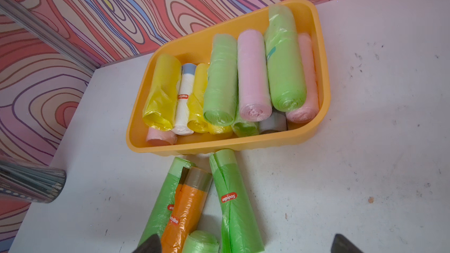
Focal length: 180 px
Prompt: Not the length, the width: how wide is the pale green roll near [287, 82]? Roughly is fine.
Response: 2 inches

Prompt: closer to camera: the shallow orange-yellow plastic storage box or the red label near [230, 196]?
Response: The red label

Prompt: how far away is the pale green roll near [287, 82] from the shallow orange-yellow plastic storage box near [191, 48]
Roughly is fine.
Response: 11 inches

